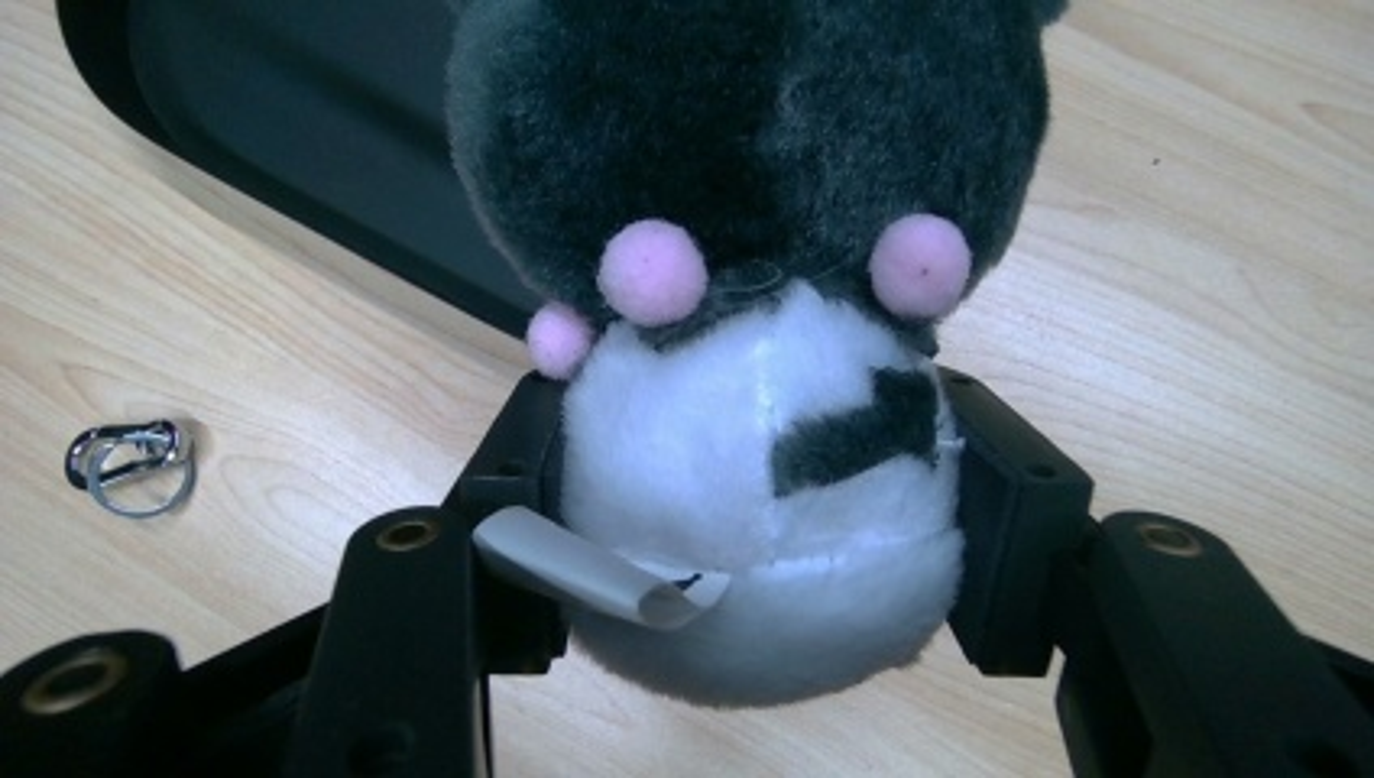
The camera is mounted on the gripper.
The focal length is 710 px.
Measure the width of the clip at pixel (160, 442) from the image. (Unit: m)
0.045
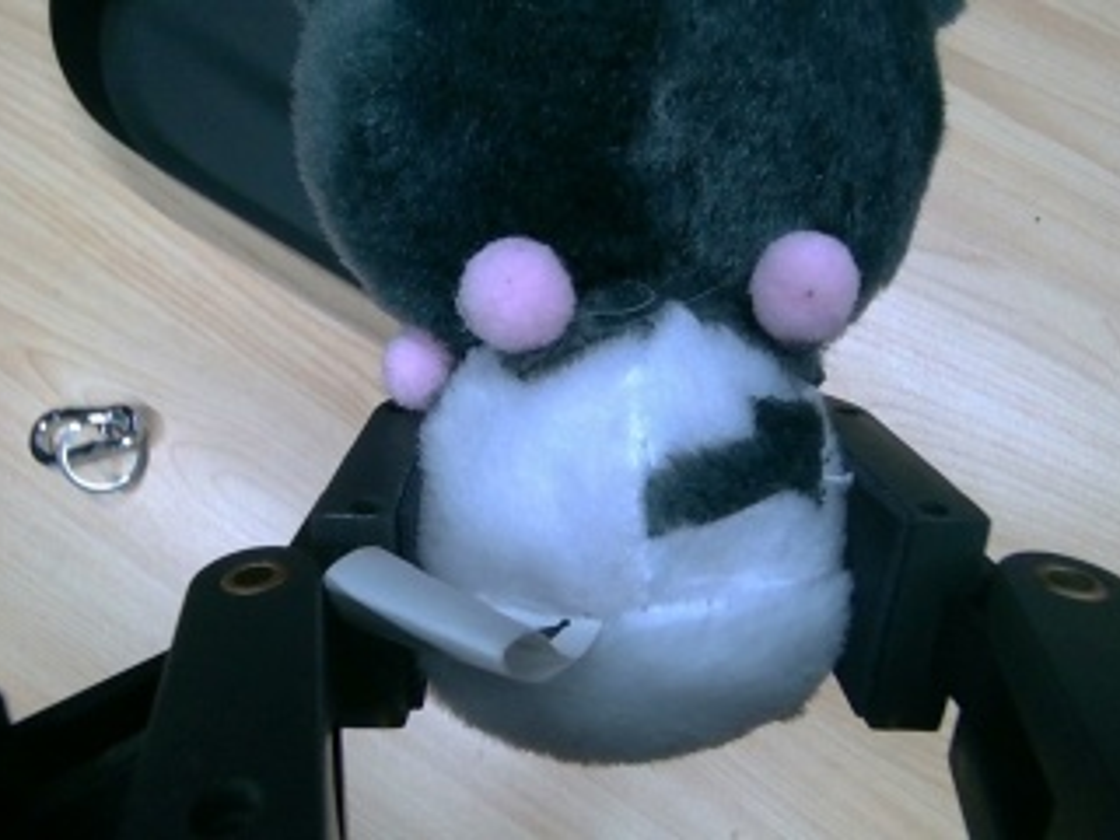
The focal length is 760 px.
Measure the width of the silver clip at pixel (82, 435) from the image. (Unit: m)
0.044
